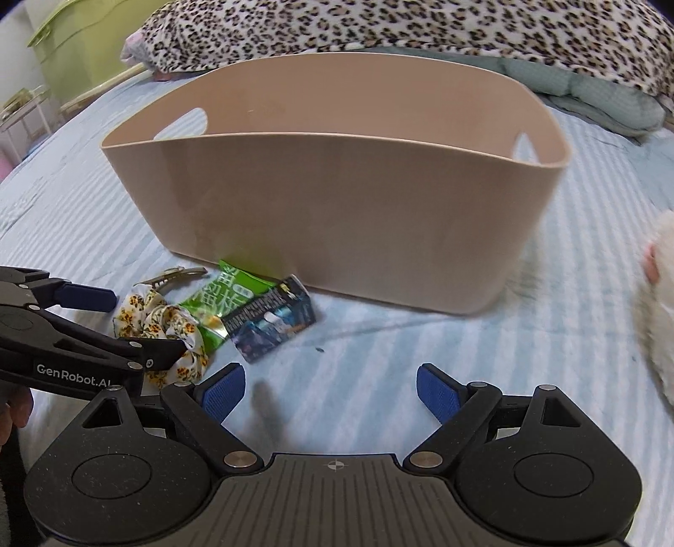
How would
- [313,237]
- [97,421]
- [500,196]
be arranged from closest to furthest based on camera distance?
[97,421] < [500,196] < [313,237]

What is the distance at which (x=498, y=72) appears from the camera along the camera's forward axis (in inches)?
18.21

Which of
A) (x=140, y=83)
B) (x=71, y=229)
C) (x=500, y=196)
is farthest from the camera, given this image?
(x=140, y=83)

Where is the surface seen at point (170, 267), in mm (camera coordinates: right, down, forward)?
(-136, -23, 232)

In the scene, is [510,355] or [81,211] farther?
[81,211]

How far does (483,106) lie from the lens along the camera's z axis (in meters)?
0.22

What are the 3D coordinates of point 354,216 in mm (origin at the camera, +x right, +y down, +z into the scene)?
(8, -35, 138)

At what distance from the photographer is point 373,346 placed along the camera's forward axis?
0.18 meters

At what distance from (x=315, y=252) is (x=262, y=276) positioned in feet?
0.20

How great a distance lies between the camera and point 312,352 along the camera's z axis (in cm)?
18.1

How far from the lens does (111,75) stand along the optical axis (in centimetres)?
72.9

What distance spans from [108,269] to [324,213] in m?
0.23

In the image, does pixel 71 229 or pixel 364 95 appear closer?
pixel 364 95

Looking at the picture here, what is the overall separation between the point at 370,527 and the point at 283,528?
1.4cm

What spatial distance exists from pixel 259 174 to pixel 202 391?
94 millimetres

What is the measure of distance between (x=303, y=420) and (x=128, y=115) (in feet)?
2.41

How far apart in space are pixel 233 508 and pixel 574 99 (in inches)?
30.05

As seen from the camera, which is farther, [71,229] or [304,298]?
[71,229]

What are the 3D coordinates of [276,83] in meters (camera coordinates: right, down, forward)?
(-0.063, -0.220, 0.271)

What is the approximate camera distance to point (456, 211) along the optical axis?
0.12 meters

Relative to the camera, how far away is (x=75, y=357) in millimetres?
93

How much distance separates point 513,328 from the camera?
0.18 metres

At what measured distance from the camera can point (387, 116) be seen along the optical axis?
0.878 feet
